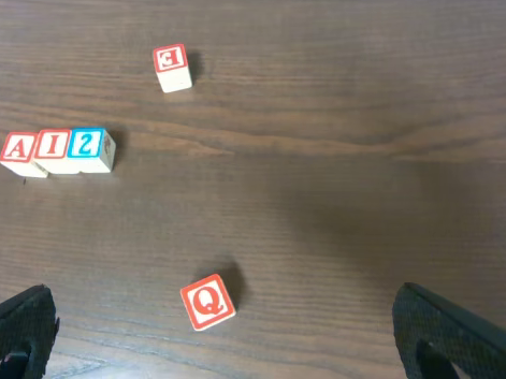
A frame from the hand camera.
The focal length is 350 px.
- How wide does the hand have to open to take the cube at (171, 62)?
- ~30 mm.
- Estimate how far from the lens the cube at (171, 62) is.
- ~324 mm.
